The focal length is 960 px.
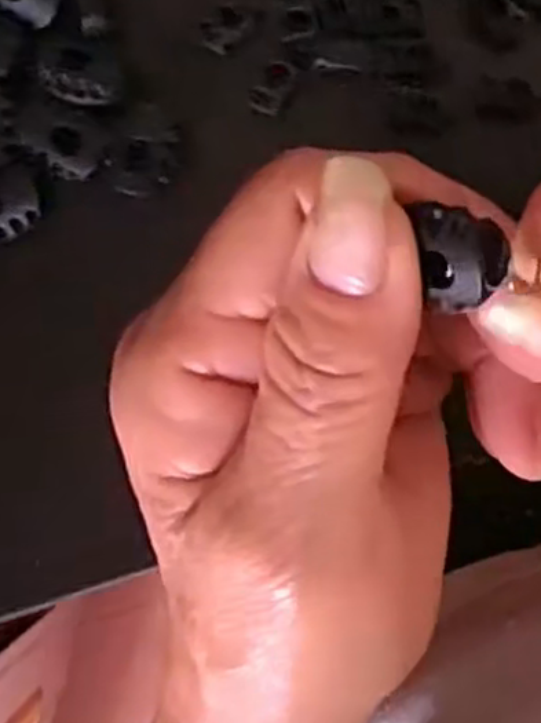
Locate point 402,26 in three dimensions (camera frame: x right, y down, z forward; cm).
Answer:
(3.0, -7.8, 21.2)

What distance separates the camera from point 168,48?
0.723 feet

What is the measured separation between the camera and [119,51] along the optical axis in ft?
0.727

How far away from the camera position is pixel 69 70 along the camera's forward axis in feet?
0.727

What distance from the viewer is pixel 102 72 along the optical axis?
0.222m

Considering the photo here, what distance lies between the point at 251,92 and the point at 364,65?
0.027m

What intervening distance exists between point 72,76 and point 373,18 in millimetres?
72

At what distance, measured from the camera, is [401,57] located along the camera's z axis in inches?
8.37

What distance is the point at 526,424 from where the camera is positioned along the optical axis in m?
0.175

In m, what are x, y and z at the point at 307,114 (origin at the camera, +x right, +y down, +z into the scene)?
(0.008, -0.058, 0.218)

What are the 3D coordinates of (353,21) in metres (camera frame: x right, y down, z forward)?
(0.019, -0.079, 0.213)

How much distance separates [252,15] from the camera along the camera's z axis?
21.7cm

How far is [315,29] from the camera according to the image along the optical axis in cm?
21.5

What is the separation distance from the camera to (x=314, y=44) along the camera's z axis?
215 millimetres
